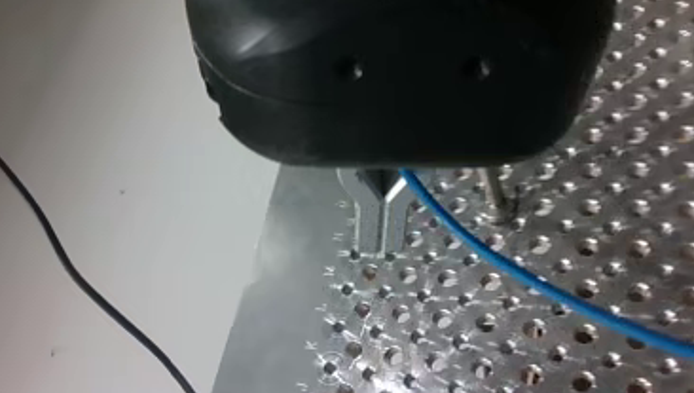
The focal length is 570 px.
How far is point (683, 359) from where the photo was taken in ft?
0.736

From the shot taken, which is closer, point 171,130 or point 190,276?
point 190,276

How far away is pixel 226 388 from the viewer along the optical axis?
287mm

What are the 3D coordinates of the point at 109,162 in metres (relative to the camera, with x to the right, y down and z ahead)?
(-0.627, -0.090, 1.511)

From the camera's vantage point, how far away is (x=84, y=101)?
1.686m

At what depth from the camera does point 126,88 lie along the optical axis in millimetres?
1650

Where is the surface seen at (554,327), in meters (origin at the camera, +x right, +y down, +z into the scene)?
(0.088, 0.056, 0.247)

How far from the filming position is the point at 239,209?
1.299m

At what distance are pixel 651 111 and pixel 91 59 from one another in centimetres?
180.9

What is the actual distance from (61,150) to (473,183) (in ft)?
5.146

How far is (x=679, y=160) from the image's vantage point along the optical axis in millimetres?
265

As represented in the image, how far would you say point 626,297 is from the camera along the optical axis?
0.244 metres

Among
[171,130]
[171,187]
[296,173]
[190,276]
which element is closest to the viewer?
[296,173]

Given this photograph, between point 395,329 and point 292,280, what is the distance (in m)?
0.064

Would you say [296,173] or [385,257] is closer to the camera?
[385,257]

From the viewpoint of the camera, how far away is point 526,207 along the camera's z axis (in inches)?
11.00

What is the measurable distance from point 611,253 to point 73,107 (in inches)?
68.15

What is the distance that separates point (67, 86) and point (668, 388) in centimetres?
186.2

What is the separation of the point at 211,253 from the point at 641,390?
110.6 centimetres

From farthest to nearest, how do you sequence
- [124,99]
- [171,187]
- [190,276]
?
[124,99] > [171,187] > [190,276]

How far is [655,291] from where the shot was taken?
0.241 metres

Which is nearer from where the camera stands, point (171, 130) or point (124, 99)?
point (171, 130)

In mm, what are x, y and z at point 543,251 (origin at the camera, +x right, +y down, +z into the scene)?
(90, 25, 268)
